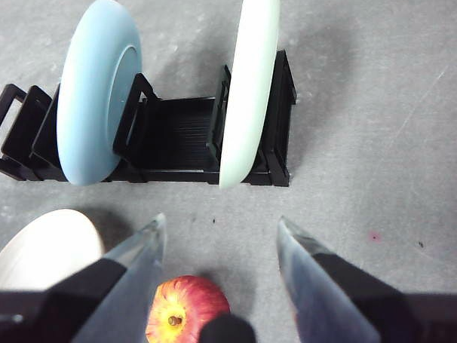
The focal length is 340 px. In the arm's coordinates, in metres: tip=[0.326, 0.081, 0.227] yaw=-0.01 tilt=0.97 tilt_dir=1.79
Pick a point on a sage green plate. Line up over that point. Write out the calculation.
Sage green plate: pixel (249, 80)
Where the gripper would land: (293, 314)
Error right in the picture ≈ 0.005 m, after correcting for the viewing angle (in raw pixels, the point is left of the landing spot)
Error up in the picture ≈ 0.118 m
Picture right, in the arm's axes = (cos(yaw), sin(yaw)) = (cos(-0.01), sin(-0.01)) = (1.000, -0.010)
Picture up, in the arm's axes = (-sin(yaw), cos(yaw)) = (0.010, 1.000)
Move = error right × picture right + error up × picture up = 0.005 × (1.000, -0.010) + 0.118 × (0.010, 1.000) = (0.006, 0.118) m
Goal = tip + move = (0.326, 0.081) + (0.006, 0.118) = (0.332, 0.199) m
Distance to move = √(0.006² + 0.118²) = 0.118 m
Lined up before moving (within 0.02 m)? 0.118 ≥ 0.02, so no
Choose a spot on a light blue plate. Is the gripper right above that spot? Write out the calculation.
Light blue plate: pixel (99, 94)
Where the gripper would land: (293, 314)
Error right in the picture ≈ -0.135 m
Error up in the picture ≈ 0.162 m
Picture right, in the arm's axes = (cos(yaw), sin(yaw)) = (cos(-0.01), sin(-0.01)) = (1.000, -0.010)
Picture up, in the arm's axes = (-sin(yaw), cos(yaw)) = (0.010, 1.000)
Move = error right × picture right + error up × picture up = -0.135 × (1.000, -0.010) + 0.162 × (0.010, 1.000) = (-0.133, 0.163) m
Goal = tip + move = (0.326, 0.081) + (-0.133, 0.163) = (0.193, 0.244) m
Distance to move = √((-0.133)² + 0.163²) = 0.210 m
Lined up (within 0.02 m)? 0.210 ≥ 0.02, so no
